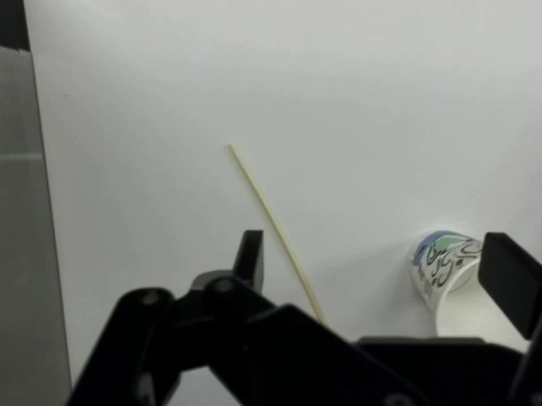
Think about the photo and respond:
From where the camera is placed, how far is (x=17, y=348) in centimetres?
34.6

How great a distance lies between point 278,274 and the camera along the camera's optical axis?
1.262 ft

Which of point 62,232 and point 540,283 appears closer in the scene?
point 540,283

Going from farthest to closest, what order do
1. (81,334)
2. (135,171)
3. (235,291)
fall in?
1. (81,334)
2. (135,171)
3. (235,291)

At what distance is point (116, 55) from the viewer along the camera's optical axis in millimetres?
352

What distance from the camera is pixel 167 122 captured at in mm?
362

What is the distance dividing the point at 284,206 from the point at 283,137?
0.199 feet

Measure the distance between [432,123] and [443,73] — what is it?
4.2 cm

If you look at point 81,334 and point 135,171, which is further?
point 81,334

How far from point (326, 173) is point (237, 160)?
7.9 centimetres

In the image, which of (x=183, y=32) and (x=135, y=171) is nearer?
(x=183, y=32)

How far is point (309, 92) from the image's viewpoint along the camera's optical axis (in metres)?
0.352

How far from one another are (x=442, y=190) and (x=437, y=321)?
13.5 centimetres

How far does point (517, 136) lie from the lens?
0.351 m

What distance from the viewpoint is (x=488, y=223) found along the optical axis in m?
0.366

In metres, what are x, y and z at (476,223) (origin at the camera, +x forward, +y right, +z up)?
(0.367, 0.187, -0.019)

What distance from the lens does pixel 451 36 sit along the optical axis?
1.113 feet

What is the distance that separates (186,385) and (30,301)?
0.161 metres

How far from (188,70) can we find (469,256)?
10.39 inches

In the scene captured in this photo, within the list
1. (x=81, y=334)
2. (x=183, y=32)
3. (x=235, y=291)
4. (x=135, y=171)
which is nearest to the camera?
(x=235, y=291)

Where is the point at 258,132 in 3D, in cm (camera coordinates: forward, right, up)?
(36.0, -1.1, 6.1)

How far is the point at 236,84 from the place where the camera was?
1.159ft

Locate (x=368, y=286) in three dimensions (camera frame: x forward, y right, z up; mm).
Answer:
(383, 91, -79)
